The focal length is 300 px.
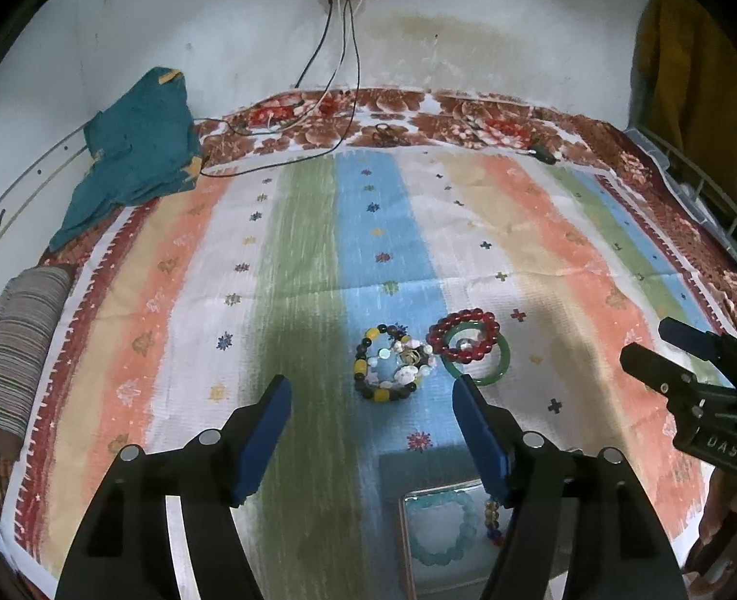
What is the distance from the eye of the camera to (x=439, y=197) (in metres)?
0.47

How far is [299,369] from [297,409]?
0.04m

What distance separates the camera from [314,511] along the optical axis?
0.19 meters

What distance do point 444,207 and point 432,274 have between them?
0.512 ft

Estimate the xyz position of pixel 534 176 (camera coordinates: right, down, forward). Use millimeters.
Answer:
(374, -282, 555)

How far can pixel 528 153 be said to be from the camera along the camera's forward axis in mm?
636

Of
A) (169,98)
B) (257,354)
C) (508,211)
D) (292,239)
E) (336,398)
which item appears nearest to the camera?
(336,398)

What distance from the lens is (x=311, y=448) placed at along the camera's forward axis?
8.90 inches

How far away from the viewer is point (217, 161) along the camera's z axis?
2.004 ft

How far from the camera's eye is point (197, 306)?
0.32 meters

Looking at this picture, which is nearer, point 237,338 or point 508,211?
point 237,338

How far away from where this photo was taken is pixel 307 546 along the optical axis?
168mm

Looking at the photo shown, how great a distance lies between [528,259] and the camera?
37.2 centimetres

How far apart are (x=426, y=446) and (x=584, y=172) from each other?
0.83 m

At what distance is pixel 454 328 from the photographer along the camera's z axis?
0.31m

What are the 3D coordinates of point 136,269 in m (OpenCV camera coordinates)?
(-0.379, -0.051, 0.375)

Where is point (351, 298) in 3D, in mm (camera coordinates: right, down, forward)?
(-19, -2, 337)

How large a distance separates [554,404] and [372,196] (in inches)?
15.78

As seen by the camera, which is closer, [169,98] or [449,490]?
[449,490]

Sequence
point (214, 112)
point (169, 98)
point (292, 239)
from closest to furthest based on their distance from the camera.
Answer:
point (292, 239), point (169, 98), point (214, 112)

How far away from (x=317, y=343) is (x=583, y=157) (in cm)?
93.3

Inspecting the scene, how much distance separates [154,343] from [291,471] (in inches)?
9.02
